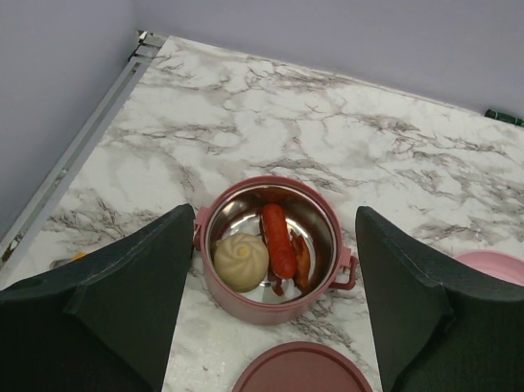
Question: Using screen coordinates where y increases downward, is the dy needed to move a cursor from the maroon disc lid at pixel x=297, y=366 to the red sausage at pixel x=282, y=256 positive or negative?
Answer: negative

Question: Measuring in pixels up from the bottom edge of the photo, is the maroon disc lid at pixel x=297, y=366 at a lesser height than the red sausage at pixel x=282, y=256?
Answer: yes

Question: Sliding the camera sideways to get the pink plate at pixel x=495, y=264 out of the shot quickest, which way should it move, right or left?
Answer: left

